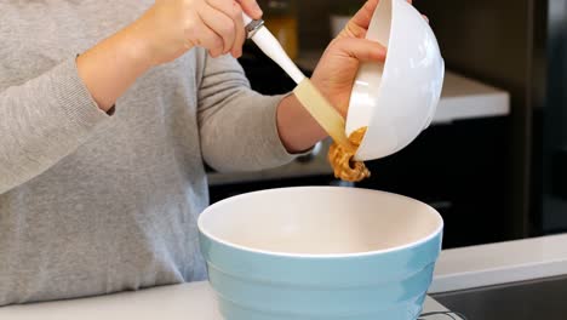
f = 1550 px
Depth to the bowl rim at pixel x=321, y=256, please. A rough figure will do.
Looks like 151 centimeters.
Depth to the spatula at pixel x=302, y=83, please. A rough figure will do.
Looks like 166 centimeters.
